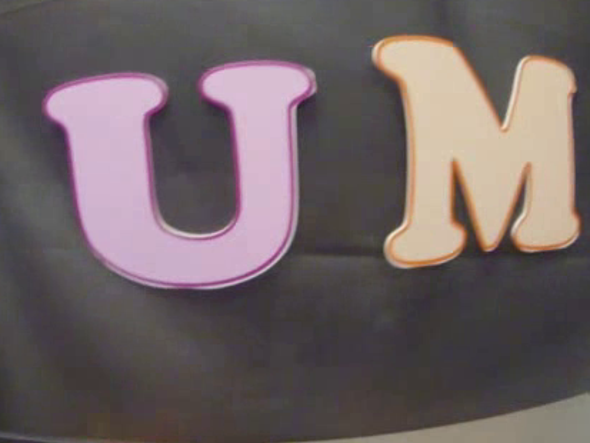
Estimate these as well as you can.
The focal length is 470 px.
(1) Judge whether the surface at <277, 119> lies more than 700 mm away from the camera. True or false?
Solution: false
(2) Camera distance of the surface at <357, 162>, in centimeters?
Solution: The camera is 53.8 cm from the surface at <357, 162>.
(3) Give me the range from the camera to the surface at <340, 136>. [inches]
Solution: The surface at <340, 136> sits about 20.9 in away.
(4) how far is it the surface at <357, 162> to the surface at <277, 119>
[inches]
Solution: About 4.1 in.
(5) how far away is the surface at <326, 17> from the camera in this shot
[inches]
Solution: It's about 20.2 in away.
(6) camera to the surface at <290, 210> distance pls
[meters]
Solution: That's 0.540 m.
